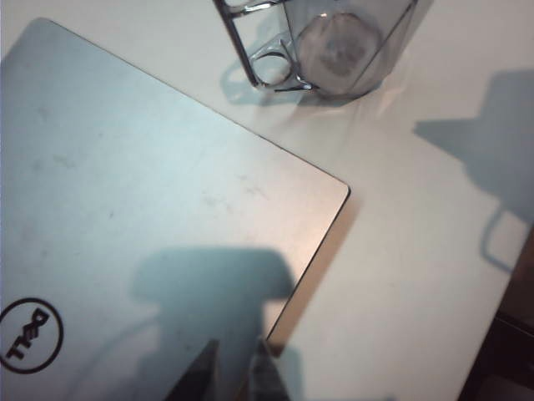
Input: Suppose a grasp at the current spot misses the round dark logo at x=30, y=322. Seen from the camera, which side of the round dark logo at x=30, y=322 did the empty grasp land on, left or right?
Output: right
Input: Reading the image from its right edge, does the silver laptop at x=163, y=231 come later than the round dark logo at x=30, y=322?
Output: no
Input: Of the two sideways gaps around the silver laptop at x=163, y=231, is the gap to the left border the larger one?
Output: no
